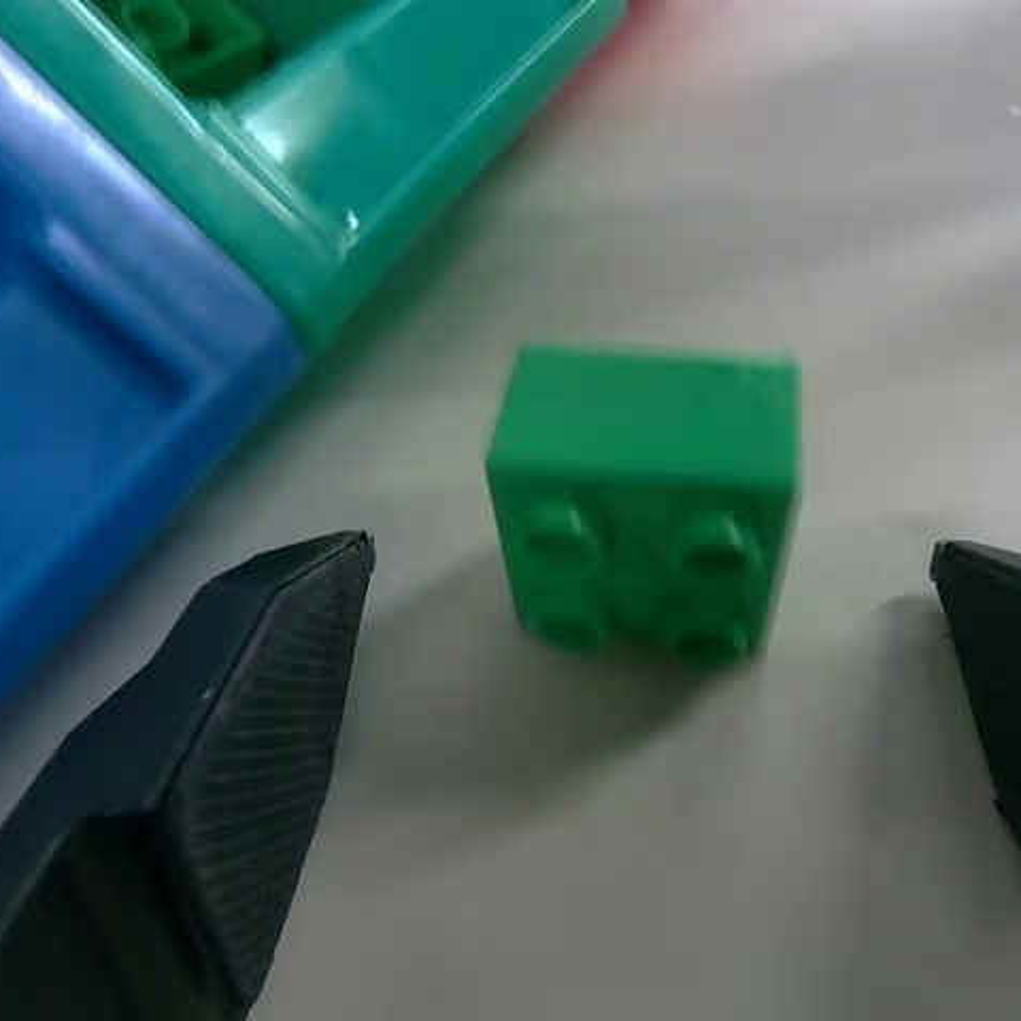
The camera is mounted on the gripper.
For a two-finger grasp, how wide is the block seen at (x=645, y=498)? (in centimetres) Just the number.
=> 3.3
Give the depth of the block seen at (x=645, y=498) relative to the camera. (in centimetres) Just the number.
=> 9.1
